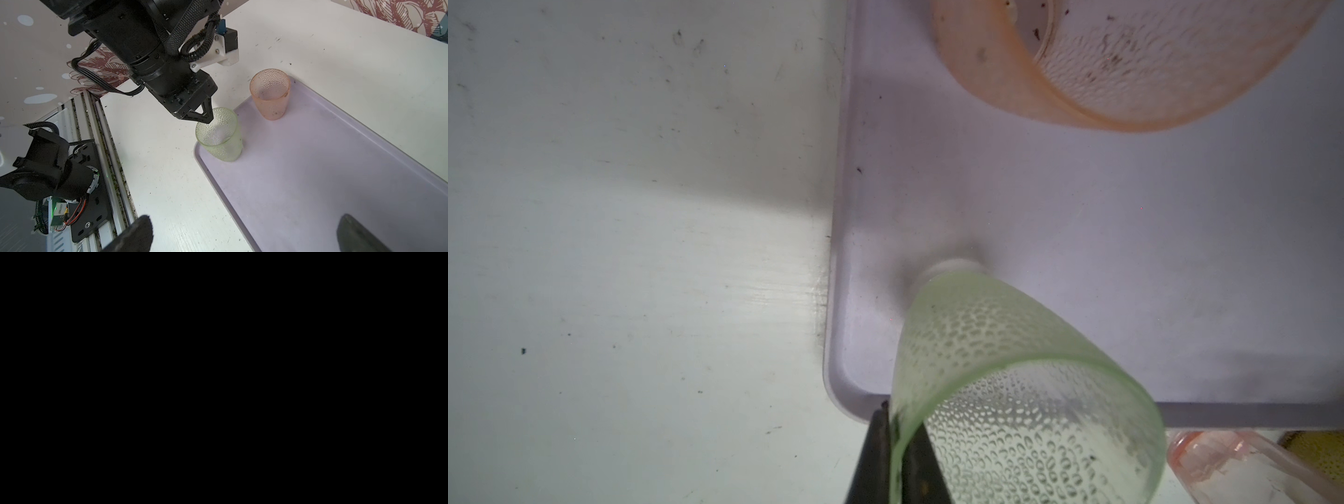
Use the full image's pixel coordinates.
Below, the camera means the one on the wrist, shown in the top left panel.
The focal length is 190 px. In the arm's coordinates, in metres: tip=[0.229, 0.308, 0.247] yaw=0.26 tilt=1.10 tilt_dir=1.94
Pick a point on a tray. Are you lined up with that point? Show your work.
Tray: at (341, 183)
Spot straight below the gripper: (275, 246)
Gap right in the picture ≈ 0.114 m
Gap up in the picture ≈ 0.079 m
Picture right, in the arm's axes = (cos(yaw), sin(yaw)) = (cos(0.26), sin(0.26)) = (0.966, 0.257)
Picture up, in the arm's axes = (-sin(yaw), cos(yaw)) = (-0.257, 0.966)
Move = gap right × picture right + gap up × picture up = 0.114 × (0.966, 0.257) + 0.079 × (-0.257, 0.966) = (0.090, 0.106) m
Goal = tip + move = (0.229, 0.308) + (0.090, 0.106) = (0.319, 0.414) m
Length of the move = √(0.090² + 0.106²) = 0.139 m
Lined up (within 0.02 m)? 0.139 ≥ 0.02, so no
